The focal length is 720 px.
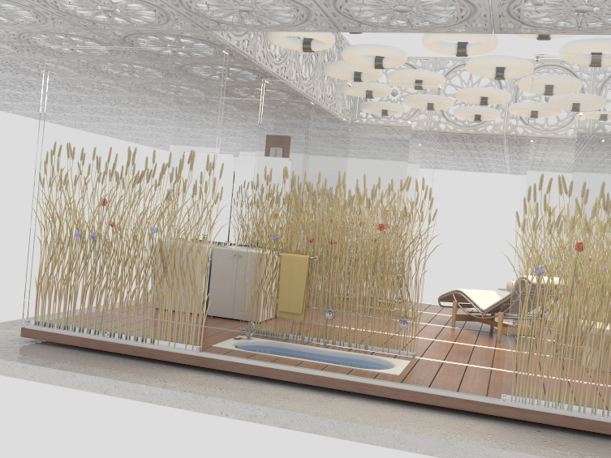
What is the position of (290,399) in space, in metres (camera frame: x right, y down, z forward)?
(-0.12, 1.31, 5.55)

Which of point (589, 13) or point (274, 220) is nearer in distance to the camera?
point (589, 13)

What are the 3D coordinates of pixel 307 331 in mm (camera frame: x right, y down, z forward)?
(23, 1026, 7173)

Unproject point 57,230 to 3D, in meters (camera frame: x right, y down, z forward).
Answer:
(-2.28, 0.02, 6.55)

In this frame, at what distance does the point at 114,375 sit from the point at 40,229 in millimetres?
1718

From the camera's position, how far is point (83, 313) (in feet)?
21.2

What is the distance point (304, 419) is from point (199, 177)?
2.25m

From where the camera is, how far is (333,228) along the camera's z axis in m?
7.11

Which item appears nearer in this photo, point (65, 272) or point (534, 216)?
point (534, 216)

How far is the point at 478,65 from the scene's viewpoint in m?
7.70

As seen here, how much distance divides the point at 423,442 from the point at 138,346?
8.87 feet

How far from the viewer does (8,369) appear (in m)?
5.88

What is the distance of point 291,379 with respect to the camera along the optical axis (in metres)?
5.93

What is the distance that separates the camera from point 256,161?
24.1 feet

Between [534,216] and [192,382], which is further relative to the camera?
[192,382]

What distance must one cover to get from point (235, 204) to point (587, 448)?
16.3ft

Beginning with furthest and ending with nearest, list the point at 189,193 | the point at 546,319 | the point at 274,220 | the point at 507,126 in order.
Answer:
the point at 507,126
the point at 274,220
the point at 189,193
the point at 546,319

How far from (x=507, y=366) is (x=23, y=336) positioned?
14.2 ft

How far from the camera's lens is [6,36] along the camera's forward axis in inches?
284

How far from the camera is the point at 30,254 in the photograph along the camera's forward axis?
6624mm

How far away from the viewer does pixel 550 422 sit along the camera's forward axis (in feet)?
17.6

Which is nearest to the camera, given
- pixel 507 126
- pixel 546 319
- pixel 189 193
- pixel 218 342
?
pixel 546 319

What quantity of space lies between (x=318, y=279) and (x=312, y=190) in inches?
34.7
